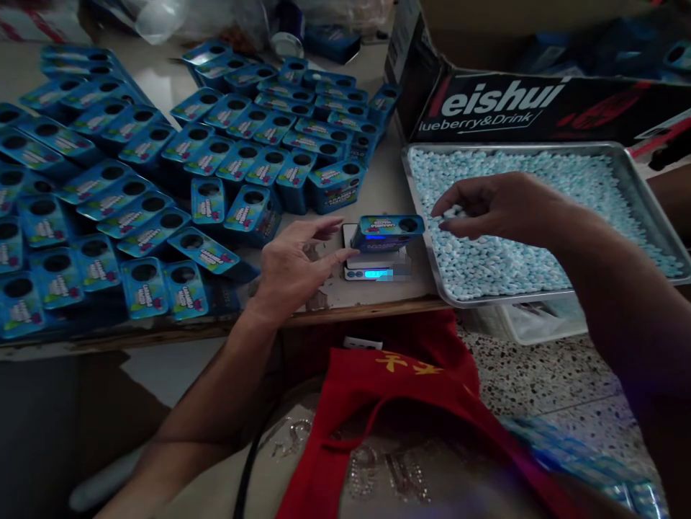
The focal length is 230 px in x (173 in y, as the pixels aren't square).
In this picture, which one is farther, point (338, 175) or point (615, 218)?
point (615, 218)

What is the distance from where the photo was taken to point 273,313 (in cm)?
22.9

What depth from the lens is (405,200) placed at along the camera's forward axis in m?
0.429

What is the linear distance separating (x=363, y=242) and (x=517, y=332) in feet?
2.877

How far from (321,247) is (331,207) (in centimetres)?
8.7

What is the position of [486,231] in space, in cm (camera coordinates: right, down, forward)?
(12.6, -3.3, 20.0)

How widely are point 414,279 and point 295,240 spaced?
223 millimetres

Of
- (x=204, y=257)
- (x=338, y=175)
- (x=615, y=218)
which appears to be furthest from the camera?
(x=615, y=218)

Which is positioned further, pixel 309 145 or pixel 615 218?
pixel 615 218

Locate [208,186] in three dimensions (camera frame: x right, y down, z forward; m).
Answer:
(-0.179, -0.125, 0.312)

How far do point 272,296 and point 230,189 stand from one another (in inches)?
8.02

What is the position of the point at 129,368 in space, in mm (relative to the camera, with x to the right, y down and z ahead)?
(-533, 354, 586)

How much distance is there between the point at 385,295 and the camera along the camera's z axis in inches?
14.12

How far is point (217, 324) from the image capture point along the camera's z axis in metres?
0.324

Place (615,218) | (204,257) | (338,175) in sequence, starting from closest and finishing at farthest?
(204,257) → (338,175) → (615,218)

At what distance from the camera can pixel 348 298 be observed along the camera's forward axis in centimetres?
35.4

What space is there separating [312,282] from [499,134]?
0.497 metres

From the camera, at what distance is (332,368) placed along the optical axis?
26.0cm

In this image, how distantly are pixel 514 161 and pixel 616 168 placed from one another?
23.8 cm

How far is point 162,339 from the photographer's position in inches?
12.08

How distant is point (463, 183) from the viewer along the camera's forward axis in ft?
0.704

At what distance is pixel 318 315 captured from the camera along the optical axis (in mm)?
331
